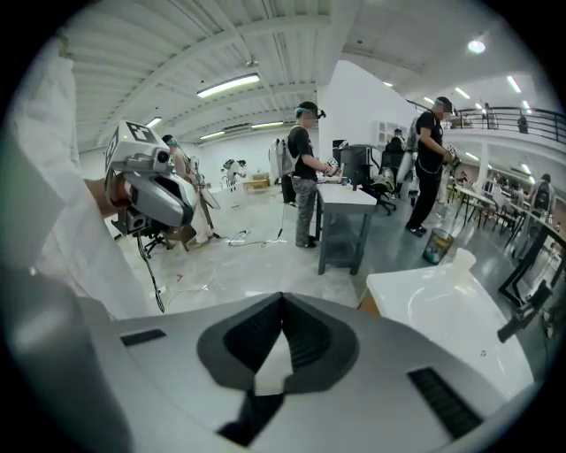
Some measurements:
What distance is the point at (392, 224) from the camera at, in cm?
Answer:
The camera is 149.9cm from the point at (392, 224).
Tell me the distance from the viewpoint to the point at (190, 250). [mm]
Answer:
1764mm or so.
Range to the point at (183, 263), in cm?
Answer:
About 151.3cm from the camera.
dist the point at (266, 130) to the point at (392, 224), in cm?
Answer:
Roughly 553.0cm.
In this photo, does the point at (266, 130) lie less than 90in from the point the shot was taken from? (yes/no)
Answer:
no
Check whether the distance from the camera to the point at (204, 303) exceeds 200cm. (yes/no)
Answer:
no
